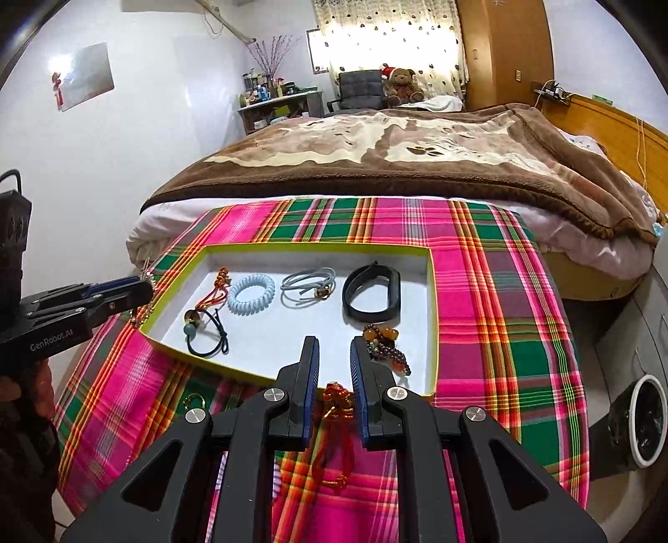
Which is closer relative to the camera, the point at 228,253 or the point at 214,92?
the point at 228,253

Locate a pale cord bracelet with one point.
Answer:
(309, 284)

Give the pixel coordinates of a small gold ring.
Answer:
(194,401)

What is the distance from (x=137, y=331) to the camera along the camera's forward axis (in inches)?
10.01

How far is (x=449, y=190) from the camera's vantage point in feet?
1.48

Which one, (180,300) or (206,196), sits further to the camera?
(206,196)

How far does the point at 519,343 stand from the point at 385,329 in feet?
0.41

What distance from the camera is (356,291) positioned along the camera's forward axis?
0.25m

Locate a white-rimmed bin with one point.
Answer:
(645,422)

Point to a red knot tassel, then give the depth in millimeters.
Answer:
(338, 401), 142 millimeters

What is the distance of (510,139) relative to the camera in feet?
3.02

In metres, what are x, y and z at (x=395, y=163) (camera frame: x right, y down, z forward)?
(0.167, -0.308, 0.619)

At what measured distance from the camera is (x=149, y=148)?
1.17 m

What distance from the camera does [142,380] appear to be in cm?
20.2

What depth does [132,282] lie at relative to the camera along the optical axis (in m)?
0.15

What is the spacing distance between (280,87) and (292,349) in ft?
9.05

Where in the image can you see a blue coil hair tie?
(251, 293)

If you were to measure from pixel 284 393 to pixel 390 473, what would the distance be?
116mm

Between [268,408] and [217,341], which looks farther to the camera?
[217,341]

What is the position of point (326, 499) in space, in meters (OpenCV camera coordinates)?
(-0.004, 0.142, 0.122)

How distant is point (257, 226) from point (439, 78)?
2.51 metres

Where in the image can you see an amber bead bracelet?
(384, 347)

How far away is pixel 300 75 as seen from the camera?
6.541 feet
